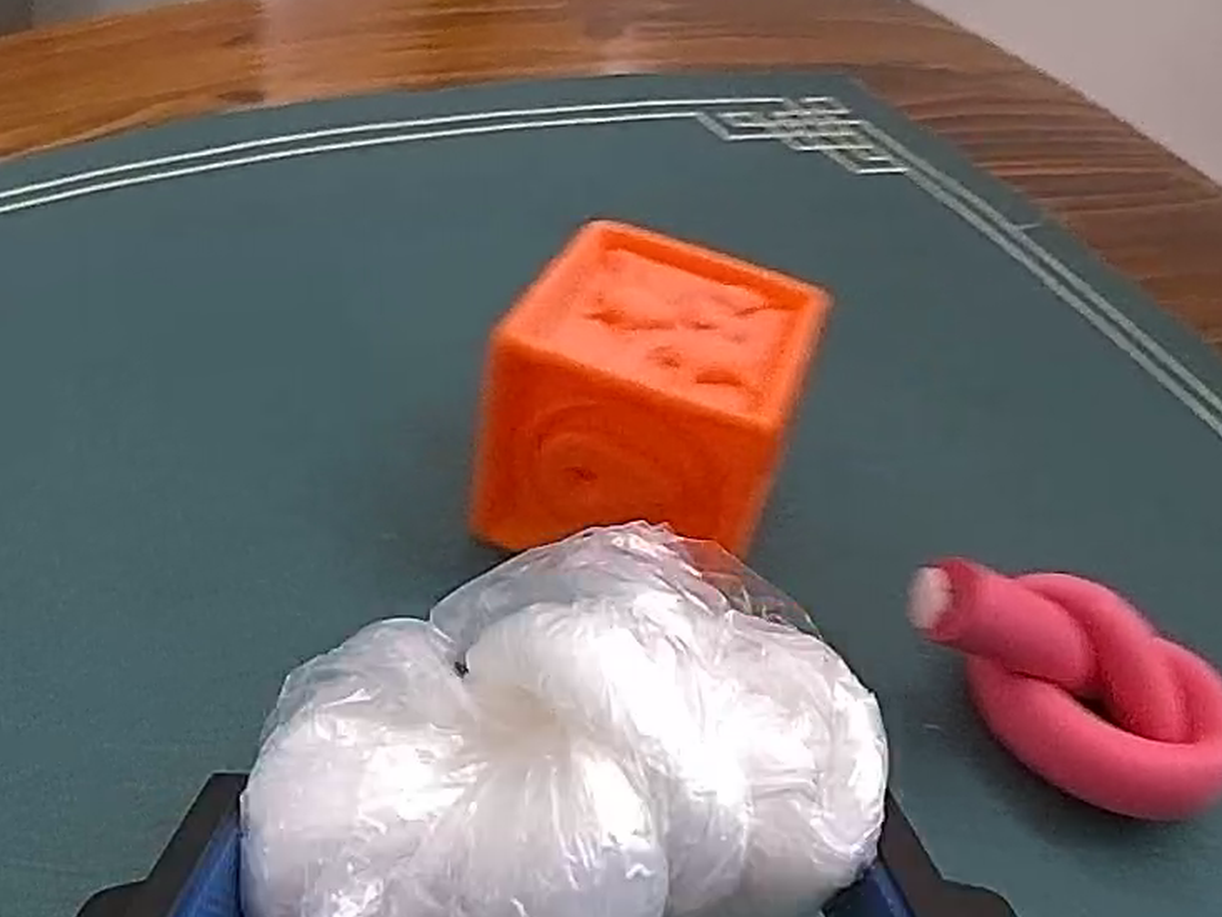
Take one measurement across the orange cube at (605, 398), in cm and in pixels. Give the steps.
Real span ≈ 5.5 cm
Edges: (487, 359), (778, 456)
Span in pixels = √((778 − 487)² + (456 − 359)²) = 307 px
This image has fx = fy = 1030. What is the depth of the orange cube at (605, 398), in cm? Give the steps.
Depth = focal length × real span ÷ span in pixels = 1030 × 5.5 ÷ 307 = 18.5 cm
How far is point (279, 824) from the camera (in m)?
0.097
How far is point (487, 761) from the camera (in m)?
0.100
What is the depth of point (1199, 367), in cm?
31.1
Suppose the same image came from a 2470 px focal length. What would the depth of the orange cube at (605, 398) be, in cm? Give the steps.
Depth = focal length × real span ÷ span in pixels = 2470 × 5.5 ÷ 307 = 44.3 cm
